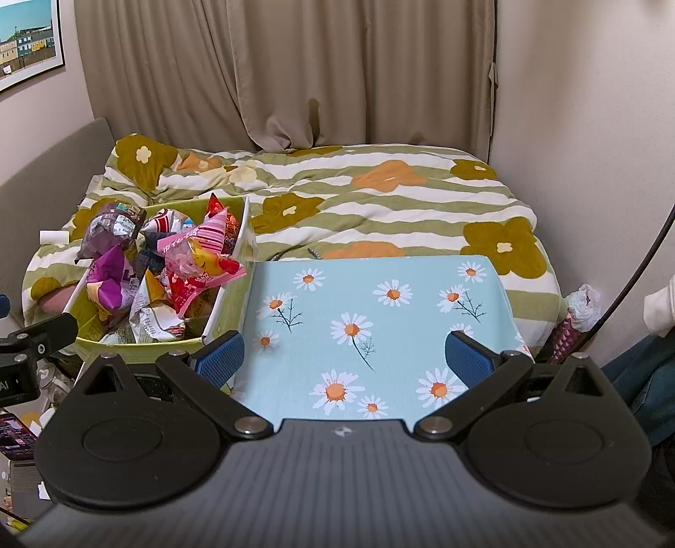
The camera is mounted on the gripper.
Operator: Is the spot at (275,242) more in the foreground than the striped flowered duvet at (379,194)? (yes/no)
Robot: Yes.
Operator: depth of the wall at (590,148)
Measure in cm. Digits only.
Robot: 68.4
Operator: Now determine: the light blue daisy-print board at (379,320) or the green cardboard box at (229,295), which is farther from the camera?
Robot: light blue daisy-print board
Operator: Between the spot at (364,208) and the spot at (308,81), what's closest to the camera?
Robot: spot at (364,208)
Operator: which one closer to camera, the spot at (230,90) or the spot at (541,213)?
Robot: spot at (541,213)
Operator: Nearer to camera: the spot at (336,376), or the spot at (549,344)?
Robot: spot at (336,376)
